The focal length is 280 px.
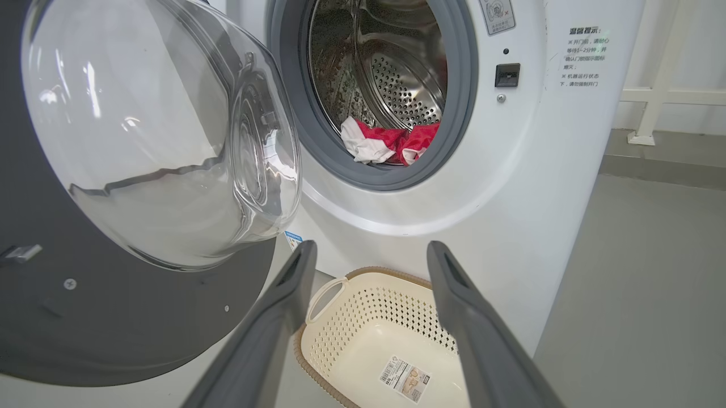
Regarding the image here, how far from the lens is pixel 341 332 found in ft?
1.88

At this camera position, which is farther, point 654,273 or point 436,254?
point 654,273

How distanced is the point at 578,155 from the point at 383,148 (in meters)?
0.31

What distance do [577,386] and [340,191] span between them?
0.54m

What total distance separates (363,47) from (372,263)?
22.53 inches

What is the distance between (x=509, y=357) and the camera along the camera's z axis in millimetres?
61

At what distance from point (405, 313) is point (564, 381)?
0.30m

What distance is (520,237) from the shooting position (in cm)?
35.6

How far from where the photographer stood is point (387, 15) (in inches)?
25.44

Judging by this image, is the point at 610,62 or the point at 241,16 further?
the point at 241,16

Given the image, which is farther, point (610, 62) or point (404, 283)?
point (404, 283)

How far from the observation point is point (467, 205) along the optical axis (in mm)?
391

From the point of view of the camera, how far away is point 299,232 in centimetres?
69.5

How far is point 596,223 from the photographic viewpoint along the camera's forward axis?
29.85 inches

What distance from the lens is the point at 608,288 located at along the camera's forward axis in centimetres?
59.4

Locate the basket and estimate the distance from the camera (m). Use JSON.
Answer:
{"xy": [351, 334], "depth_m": 0.598}

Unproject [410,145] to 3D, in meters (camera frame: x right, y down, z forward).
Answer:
(0.080, -0.134, 0.455)

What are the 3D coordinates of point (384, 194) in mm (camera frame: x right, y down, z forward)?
(38, -57, 481)
